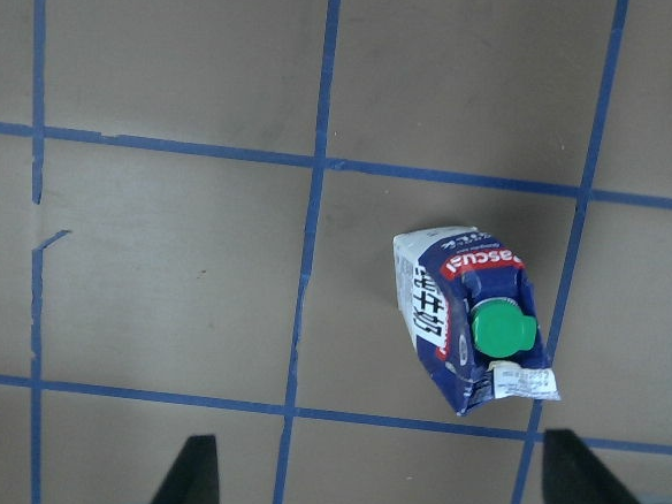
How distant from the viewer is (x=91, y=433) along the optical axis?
0.52m

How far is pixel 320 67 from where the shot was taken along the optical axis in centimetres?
45.0

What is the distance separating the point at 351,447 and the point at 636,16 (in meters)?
0.46

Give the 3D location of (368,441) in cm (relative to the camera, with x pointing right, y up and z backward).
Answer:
(3.2, -18.5, -52.4)

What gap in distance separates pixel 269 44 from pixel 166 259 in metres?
0.21

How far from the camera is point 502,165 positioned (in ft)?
1.53

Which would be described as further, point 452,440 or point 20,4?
point 452,440

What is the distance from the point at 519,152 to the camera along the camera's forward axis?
46.4cm

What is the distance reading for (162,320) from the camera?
49.8 centimetres

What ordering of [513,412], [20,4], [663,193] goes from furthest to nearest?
[513,412]
[663,193]
[20,4]

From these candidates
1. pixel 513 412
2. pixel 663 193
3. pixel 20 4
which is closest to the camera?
pixel 20 4

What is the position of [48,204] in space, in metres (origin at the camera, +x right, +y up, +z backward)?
(-0.255, 0.042, -0.475)

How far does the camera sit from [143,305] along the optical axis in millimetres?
495

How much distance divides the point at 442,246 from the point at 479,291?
55 mm

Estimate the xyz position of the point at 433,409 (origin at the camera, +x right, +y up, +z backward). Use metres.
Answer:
(0.094, -0.152, -0.517)

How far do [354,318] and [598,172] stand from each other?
0.25 m

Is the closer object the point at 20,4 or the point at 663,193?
the point at 20,4

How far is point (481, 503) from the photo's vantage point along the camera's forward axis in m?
0.54

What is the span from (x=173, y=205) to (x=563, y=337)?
37.8 cm

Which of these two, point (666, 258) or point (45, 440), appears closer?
point (666, 258)

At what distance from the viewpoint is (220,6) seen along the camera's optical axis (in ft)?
1.44

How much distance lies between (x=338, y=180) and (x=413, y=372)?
19.5 cm

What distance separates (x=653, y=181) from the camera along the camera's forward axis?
0.47 metres
